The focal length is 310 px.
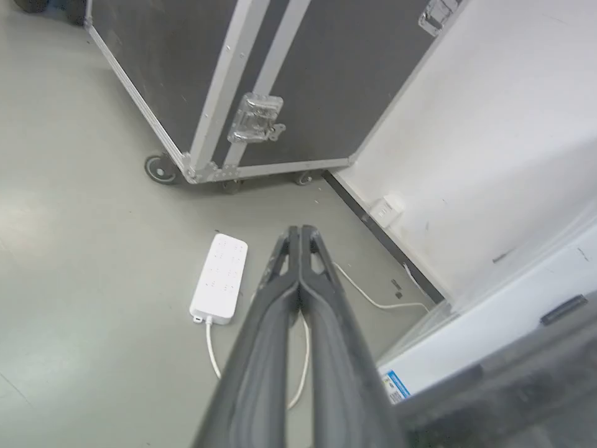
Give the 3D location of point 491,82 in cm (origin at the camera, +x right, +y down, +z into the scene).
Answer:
(56.5, -41.5, 85.5)

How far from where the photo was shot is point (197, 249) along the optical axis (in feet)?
2.624

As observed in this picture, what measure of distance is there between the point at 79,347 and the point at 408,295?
92.2 cm

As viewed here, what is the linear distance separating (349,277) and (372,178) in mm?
451

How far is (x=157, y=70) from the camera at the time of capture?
0.733m

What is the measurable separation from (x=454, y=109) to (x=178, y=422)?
3.552ft

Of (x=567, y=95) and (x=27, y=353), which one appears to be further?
(x=567, y=95)

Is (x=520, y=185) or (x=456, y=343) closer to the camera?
(x=456, y=343)

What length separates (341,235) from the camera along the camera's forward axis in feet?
3.679

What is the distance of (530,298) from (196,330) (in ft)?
1.995

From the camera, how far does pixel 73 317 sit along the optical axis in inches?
22.24

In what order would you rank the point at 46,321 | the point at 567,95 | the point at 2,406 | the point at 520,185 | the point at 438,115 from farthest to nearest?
the point at 438,115, the point at 520,185, the point at 567,95, the point at 46,321, the point at 2,406

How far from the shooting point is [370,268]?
1.063 metres

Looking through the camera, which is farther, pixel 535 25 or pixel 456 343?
pixel 535 25

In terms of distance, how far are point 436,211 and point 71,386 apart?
1063 mm

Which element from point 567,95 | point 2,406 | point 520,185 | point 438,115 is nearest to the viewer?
point 2,406

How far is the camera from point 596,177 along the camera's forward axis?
73.5 cm

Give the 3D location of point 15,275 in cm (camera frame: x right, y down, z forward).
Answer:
(-54.1, 9.8, 56.5)

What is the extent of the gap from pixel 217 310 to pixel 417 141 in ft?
2.788

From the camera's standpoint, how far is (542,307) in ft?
1.358

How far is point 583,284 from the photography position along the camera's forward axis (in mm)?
378

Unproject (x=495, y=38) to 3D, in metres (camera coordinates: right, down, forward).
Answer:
(0.564, -0.532, 0.827)

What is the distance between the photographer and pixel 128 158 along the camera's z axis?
36.18 inches
